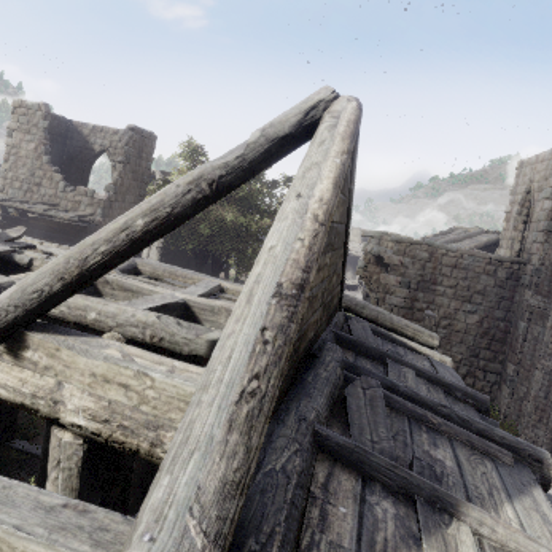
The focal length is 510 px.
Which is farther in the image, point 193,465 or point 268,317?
point 268,317

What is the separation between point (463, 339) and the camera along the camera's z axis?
22642mm

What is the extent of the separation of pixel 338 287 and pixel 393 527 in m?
5.37

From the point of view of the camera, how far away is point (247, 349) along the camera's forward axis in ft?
10.0

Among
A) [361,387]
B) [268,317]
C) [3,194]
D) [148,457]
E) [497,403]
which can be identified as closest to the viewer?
[268,317]

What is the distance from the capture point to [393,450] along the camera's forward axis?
4964 millimetres

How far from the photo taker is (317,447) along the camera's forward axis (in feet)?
14.3

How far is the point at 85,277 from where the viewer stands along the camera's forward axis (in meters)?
5.21

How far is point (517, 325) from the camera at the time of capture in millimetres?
21654

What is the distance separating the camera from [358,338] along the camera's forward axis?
9.08m

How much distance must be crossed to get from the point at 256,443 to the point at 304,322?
8.27 feet

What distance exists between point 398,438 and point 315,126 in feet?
11.1

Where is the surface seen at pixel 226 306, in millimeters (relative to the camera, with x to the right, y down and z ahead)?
(-899, 490, 8885)

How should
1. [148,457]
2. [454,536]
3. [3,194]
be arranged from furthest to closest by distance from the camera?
[3,194], [148,457], [454,536]

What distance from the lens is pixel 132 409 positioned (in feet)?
16.1

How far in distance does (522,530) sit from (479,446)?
142cm

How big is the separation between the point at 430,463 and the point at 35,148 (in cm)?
2425

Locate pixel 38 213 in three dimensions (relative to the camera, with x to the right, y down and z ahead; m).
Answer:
(-10.96, -2.84, 21.86)

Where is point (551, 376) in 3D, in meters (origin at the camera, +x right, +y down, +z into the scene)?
(8.75, 3.10, 19.17)

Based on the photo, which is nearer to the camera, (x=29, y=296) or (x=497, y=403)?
(x=29, y=296)

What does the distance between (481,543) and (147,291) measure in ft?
20.8

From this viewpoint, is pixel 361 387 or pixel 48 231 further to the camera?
pixel 48 231

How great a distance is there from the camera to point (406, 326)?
12.8 meters
